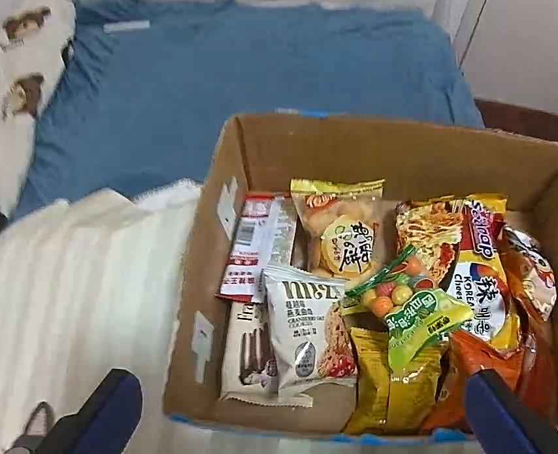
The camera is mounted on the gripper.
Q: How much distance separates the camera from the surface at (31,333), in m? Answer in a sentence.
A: Along the camera's viewing axis, the surface at (31,333) is 0.320 m out.
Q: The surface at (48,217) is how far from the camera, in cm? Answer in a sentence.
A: Along the camera's viewing axis, the surface at (48,217) is 41.2 cm out.
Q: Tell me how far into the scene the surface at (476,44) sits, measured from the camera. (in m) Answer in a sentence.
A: The surface at (476,44) is at a depth of 1.574 m.
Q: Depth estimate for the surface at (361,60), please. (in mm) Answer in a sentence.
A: The surface at (361,60) lies at roughly 1120 mm from the camera.
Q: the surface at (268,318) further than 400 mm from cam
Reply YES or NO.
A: NO
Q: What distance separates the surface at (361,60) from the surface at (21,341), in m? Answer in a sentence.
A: The surface at (21,341) lies at a distance from the surface at (361,60) of about 1.120 m.
